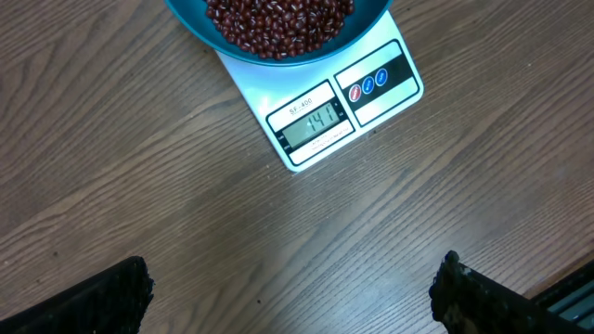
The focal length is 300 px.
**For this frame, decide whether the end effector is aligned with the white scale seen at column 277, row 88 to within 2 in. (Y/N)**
Y

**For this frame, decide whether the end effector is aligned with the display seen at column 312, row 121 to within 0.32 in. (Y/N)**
N

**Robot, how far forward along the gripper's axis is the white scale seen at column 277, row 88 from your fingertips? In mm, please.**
Roughly 206 mm ahead of the tips.

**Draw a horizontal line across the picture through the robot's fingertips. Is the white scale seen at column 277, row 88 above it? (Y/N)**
Y.

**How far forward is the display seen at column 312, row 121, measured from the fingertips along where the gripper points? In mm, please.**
Around 204 mm to go.

